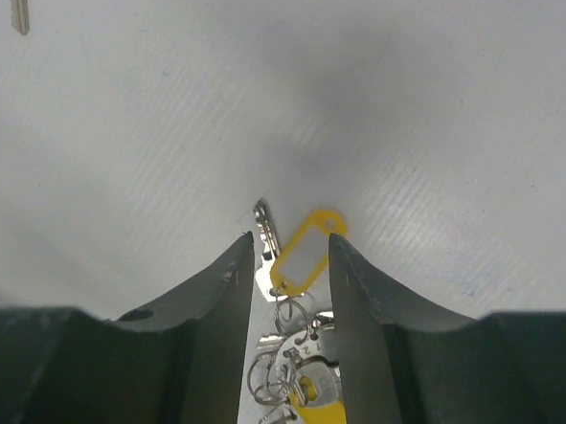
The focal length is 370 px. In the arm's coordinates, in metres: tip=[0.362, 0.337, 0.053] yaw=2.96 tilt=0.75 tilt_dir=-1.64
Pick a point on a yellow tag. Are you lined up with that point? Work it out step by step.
Yellow tag: pixel (303, 256)
Where the gripper would land if lowered straight down: (299, 224)
Offset right in the image: about 0.002 m
Offset up in the image: about -0.017 m
Image right, in the arm's axes = (cos(yaw), sin(yaw)) = (cos(2.96), sin(2.96)) = (-0.984, 0.181)
Image up, in the arm's axes = (-sin(yaw), cos(yaw)) = (-0.181, -0.984)
Move = offset right * image right + offset up * image up = 0.002 * (-0.984, 0.181) + (-0.017) * (-0.181, -0.984) = (0.001, 0.017) m
Target = tip + move = (0.362, 0.337) + (0.001, 0.017) = (0.363, 0.354) m
Distance to move = sqrt(0.001^2 + 0.017^2) = 0.017 m
Lined up (within 0.02 m)? 0.017 < 0.02, so yes
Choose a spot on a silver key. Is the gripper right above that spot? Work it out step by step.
Silver key: pixel (21, 10)
Where the gripper would land if lowered straight down: (299, 224)
Offset right in the image: about -0.137 m
Offset up in the image: about 0.106 m
Image right, in the arm's axes = (cos(yaw), sin(yaw)) = (cos(2.96), sin(2.96)) = (-0.984, 0.181)
Image up, in the arm's axes = (-sin(yaw), cos(yaw)) = (-0.181, -0.984)
Move = offset right * image right + offset up * image up = -0.137 * (-0.984, 0.181) + 0.106 * (-0.181, -0.984) = (0.116, -0.129) m
Target = tip + move = (0.362, 0.337) + (0.116, -0.129) = (0.478, 0.208) m
Distance to move = sqrt(0.116^2 + (-0.129)^2) = 0.173 m
Lined up (within 0.02 m)? 0.173 >= 0.02, so no
